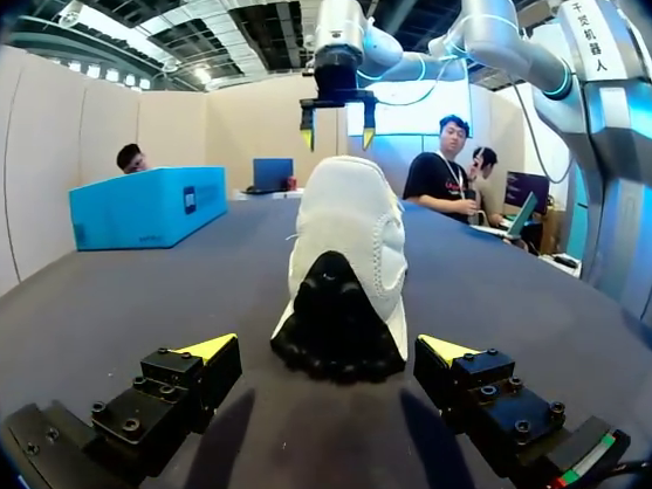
how far between the surface at 426,270 and the surface at 446,119
(a) 3.05 m (b) 1.40 m (c) 6.64 m
(b) 1.40 m

Is the surface at 451,197 more than 3 m from where the picture was taken?
(a) Yes (b) No
(b) No

closest to cam between the surface at 426,270 and the surface at 484,95?
(a) the surface at 484,95 (b) the surface at 426,270
(b) the surface at 426,270

